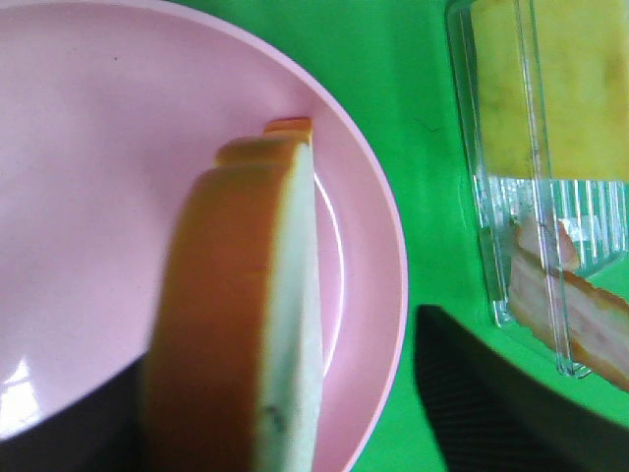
(1) fingers -> the bread slice at <231, 324>: lateral, vertical, depth (inches)? Leave out the unit. Count right and down and forward as positive.
Solution: -0.4, -1.4, -1.8
